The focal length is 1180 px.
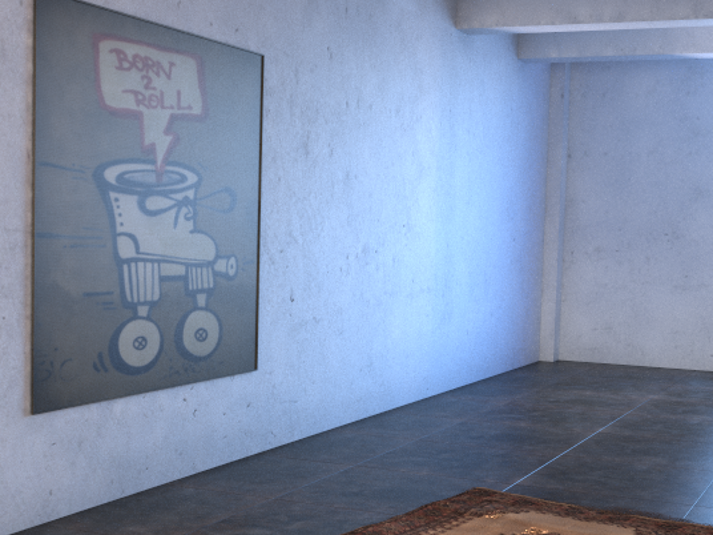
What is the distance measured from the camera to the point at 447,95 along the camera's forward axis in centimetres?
1112

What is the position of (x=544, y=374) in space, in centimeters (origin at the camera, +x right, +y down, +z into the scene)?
(209, 119, 1298)

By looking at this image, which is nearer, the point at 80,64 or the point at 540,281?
the point at 80,64

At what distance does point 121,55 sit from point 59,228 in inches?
42.4

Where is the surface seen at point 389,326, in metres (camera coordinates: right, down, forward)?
(0.28, 0.51, 10.09)

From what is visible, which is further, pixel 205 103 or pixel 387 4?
pixel 387 4

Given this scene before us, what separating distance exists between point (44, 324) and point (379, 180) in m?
4.28

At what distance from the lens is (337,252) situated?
9.10 m

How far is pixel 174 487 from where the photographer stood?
6.97 metres

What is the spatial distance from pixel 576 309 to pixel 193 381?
26.4ft

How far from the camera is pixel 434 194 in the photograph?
35.8ft

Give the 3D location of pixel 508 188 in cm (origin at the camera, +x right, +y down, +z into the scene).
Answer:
(167, -87, 1296)

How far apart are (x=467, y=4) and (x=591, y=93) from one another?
11.8ft

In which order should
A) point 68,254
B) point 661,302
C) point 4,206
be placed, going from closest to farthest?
point 4,206
point 68,254
point 661,302

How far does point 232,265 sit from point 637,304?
25.3 ft

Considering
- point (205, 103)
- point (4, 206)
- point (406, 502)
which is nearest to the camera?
point (4, 206)

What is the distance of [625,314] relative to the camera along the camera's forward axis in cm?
1417

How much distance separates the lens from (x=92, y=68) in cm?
630

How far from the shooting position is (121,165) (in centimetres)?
656

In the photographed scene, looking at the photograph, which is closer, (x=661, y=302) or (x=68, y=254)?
(x=68, y=254)

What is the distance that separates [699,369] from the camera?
13.8 m

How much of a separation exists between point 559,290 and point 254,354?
23.5ft

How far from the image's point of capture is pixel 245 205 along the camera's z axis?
25.6ft
